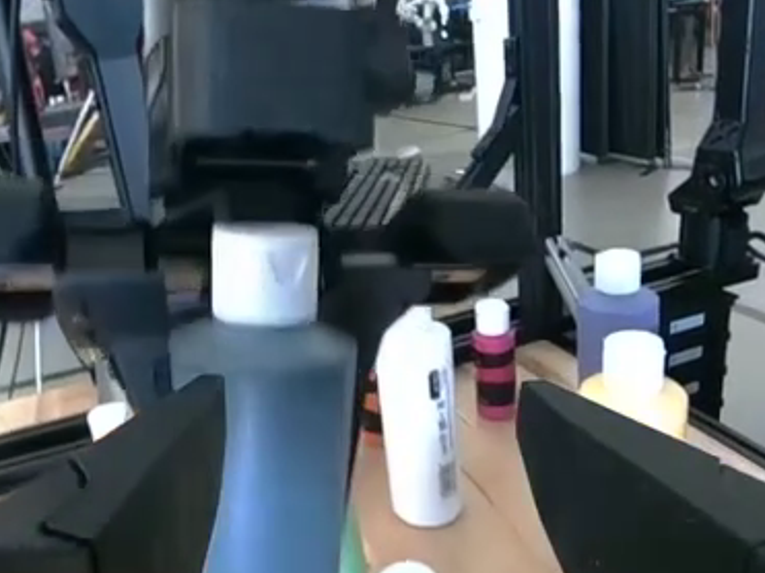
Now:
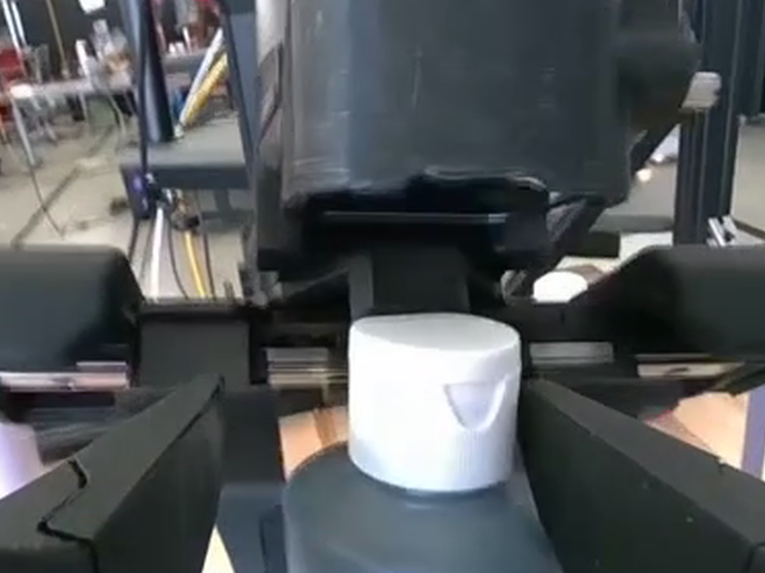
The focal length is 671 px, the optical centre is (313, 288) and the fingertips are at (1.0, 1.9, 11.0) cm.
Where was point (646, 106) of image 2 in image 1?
[384, 92]
